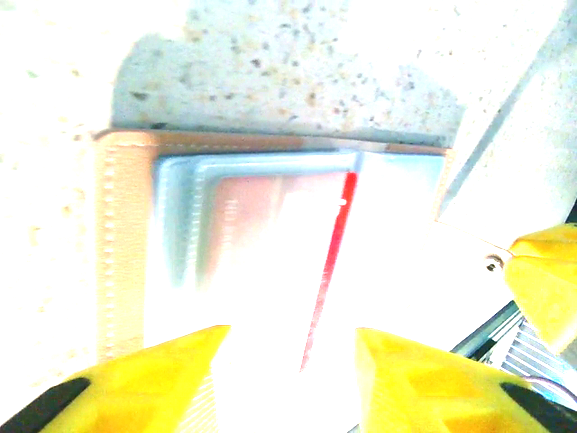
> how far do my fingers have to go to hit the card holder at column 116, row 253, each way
left by 0.041 m, up by 0.028 m and forward by 0.000 m
